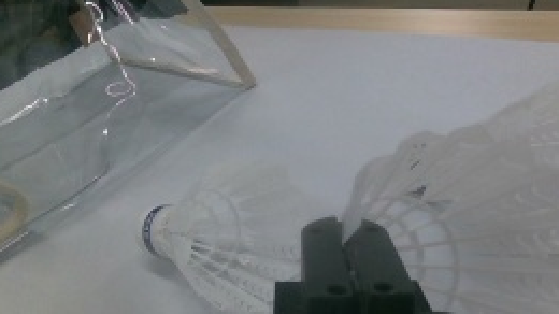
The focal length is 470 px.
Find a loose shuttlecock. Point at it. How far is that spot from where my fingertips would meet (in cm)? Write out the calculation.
Where the fingertips would meet: at (335, 254), depth ≈ 11.2 cm
Loose shuttlecock: at (218, 237), depth ≈ 20.2 cm
Ahead = object depth - fingertip depth = 20.2 - 11.2 = 9.0 cm
Right of the fingertips ≈ -4.3 cm
Down from the fingertips ≈ -0.2 cm
Total distance = sqrt(ahead^2 + right^2 + down^2) = sqrt(9.0^2 + (-4.3)^2 + (-0.2)^2) = 10.0 cm
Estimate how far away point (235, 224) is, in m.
0.204
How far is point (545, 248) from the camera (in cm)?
14.0
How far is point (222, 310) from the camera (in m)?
0.196
